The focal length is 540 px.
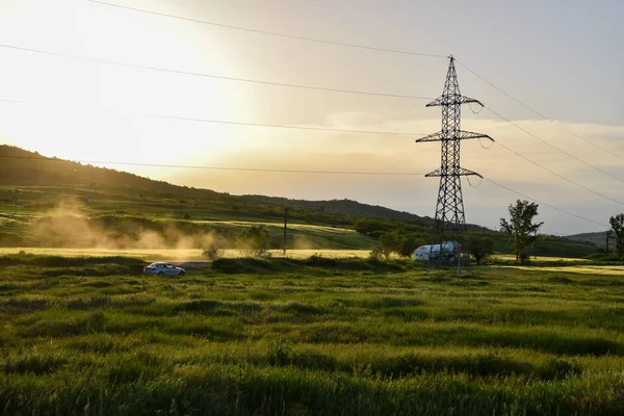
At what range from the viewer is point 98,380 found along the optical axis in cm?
817

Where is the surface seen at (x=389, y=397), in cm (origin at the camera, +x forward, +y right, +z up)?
(821, 118, -289)

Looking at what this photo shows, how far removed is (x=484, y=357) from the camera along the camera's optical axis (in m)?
12.9

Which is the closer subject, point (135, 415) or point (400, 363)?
point (135, 415)

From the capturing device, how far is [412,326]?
746 inches

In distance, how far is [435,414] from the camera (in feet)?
25.0

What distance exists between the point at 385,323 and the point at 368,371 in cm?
928

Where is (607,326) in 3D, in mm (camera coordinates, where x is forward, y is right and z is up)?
(21109, 11567, -4615)

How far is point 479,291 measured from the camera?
36.3 metres

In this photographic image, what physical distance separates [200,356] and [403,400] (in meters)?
4.79

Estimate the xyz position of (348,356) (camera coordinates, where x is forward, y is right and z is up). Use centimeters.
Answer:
(1232, 84, -338)

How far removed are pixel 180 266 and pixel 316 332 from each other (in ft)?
144

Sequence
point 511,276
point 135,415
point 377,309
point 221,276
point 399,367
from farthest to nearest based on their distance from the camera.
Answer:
point 511,276 > point 221,276 > point 377,309 > point 399,367 > point 135,415

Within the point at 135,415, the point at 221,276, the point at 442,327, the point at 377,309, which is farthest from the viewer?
the point at 221,276

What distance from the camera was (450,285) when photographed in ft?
144

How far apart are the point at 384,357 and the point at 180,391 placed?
609cm

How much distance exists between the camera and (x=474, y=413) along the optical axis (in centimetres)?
762

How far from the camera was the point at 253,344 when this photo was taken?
14.5m

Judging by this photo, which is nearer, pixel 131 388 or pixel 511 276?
pixel 131 388

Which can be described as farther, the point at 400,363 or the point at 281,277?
the point at 281,277

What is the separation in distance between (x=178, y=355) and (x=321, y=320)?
944 cm

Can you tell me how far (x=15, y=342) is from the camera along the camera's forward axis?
1434 centimetres

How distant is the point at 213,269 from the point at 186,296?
2876cm
